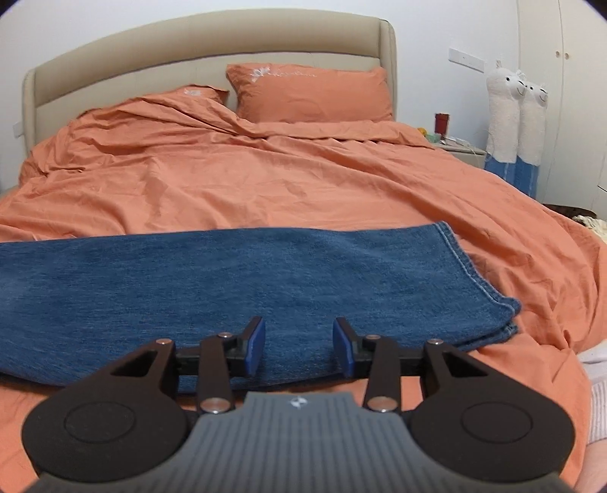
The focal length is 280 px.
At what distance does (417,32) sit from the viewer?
44.47 inches

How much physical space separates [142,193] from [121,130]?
51.1 centimetres

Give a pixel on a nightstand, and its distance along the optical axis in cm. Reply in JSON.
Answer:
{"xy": [469, 156], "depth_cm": 121.1}

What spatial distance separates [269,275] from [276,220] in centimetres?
11.4

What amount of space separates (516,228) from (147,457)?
1.528 feet

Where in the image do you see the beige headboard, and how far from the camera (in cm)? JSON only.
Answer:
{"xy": [189, 49], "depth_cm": 93.6}

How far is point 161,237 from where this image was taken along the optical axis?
0.306 metres

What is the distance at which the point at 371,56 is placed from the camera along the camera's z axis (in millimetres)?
1119

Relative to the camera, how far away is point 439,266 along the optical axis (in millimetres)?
276

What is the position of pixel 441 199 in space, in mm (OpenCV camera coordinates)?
(213, -86, 390)

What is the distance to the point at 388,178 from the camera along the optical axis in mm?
471

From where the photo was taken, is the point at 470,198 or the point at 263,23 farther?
the point at 263,23

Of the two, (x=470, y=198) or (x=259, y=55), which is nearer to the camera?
(x=470, y=198)

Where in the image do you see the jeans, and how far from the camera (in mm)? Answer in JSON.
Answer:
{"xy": [235, 288], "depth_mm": 250}

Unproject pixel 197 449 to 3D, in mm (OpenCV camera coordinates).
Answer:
(-19, 36, 41)

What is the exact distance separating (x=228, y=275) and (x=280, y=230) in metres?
0.084

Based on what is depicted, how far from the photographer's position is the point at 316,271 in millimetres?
272

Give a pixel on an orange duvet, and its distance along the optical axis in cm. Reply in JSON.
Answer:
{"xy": [265, 178], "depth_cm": 50.5}

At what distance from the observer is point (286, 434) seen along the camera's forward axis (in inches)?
1.90

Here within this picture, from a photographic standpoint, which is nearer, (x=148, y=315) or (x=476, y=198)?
(x=148, y=315)

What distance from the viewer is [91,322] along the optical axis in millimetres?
202
